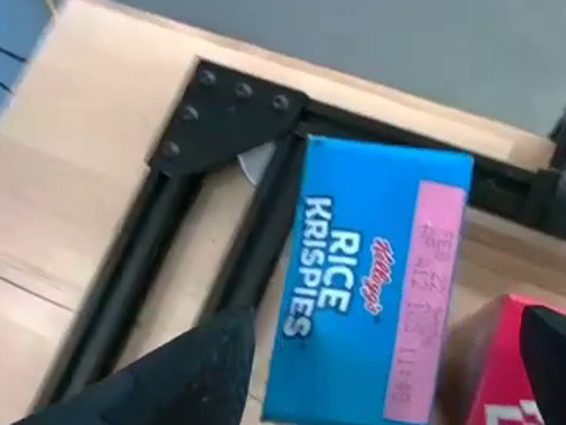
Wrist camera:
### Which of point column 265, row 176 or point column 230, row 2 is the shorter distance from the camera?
point column 265, row 176

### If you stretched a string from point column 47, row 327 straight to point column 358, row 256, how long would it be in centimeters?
20.4

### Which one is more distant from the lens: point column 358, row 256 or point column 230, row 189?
point column 230, row 189

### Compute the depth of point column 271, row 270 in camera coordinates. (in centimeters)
23.6

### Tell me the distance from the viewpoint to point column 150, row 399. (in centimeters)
6.5

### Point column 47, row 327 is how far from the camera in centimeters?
26.2

